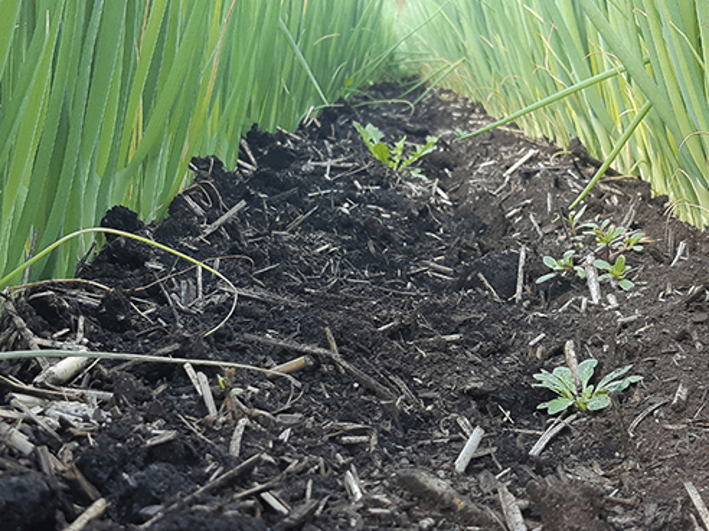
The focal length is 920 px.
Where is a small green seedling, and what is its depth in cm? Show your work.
Position in the image: (582, 387)
Edges: (533, 386), (640, 379)
Apparent span = sqrt((640 - 533)^2 + (386 - 379)^2) = 107 px
Physical span: about 5.8 cm
Distance from the camera = focal length * physical span / apparent span = 920 * 5.8 / 107 = 49.9 cm
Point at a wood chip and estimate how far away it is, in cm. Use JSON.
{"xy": [447, 500], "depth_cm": 38.7}
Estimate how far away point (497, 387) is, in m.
0.513
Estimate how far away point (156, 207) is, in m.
0.634
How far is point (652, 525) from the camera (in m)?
0.384
